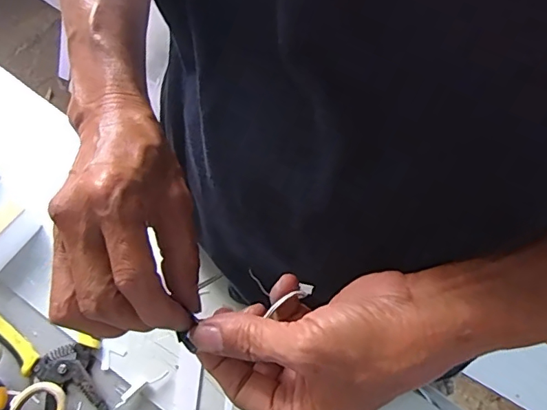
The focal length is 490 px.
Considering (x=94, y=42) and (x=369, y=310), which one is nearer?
(x=369, y=310)

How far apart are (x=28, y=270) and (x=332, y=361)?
368 mm

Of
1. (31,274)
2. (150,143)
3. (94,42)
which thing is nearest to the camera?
(150,143)

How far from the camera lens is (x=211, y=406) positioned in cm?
41.3

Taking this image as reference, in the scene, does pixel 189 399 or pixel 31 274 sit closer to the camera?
pixel 189 399

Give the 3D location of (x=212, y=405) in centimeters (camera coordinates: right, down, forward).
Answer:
(-5.3, 17.5, 41.4)

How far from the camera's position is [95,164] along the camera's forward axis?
246 millimetres

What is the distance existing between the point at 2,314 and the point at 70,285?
0.257m

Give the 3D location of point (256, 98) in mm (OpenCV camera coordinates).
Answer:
(-10, -57, 267)

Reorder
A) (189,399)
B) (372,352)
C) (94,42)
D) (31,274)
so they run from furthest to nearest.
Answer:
1. (31,274)
2. (189,399)
3. (94,42)
4. (372,352)

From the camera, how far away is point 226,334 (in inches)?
9.77

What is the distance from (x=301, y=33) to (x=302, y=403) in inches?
7.00

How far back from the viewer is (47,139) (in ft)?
1.933

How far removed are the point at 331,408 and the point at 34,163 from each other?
477 millimetres

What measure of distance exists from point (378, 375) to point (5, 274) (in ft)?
1.302

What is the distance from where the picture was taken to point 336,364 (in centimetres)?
22.1

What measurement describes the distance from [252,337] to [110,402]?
9.59 inches

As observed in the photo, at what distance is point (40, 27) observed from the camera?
1.620 meters

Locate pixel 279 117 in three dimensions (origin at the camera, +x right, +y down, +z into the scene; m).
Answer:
(0.002, -0.046, 0.262)

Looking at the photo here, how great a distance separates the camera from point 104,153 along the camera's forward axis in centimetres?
25.5

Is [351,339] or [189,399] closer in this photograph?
[351,339]

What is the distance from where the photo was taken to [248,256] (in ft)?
1.073

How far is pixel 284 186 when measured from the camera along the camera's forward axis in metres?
0.272
